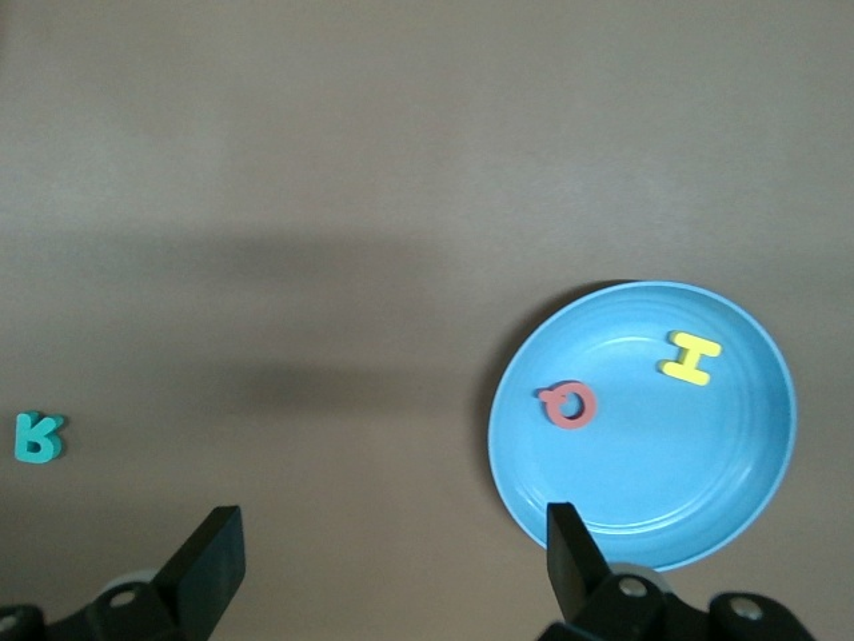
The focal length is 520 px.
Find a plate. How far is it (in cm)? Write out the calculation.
Location: (746, 482)
Opposite edges: (497, 390), (792, 452)
Size in pixels = √((792 - 497)² + (452 - 390)²) = 301 px
Actual size ≈ 19.5 cm
Depth = focal length × actual size / size in pixels = 520 × 19.5 / 301 = 33.7 cm
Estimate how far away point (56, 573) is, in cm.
36.8
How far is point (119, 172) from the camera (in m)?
0.324
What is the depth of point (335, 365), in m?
0.344
